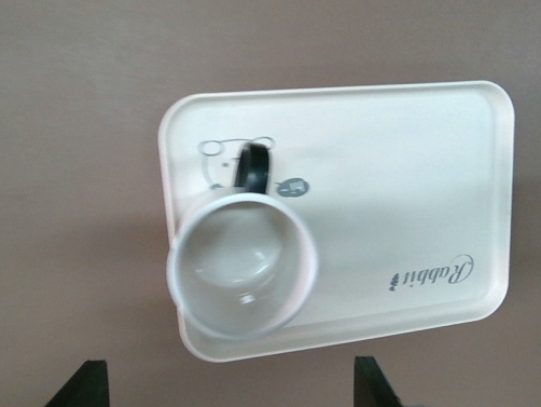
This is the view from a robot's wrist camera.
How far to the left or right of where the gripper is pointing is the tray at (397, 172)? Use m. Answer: 0.130 metres right, approximately.
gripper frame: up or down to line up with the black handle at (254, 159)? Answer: Go up.
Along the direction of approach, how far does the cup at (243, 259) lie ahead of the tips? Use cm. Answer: Something like 18.2 centimetres.
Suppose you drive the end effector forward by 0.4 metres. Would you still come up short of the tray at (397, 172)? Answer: No
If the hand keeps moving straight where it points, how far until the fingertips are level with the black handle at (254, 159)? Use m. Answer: Still 0.118 metres.
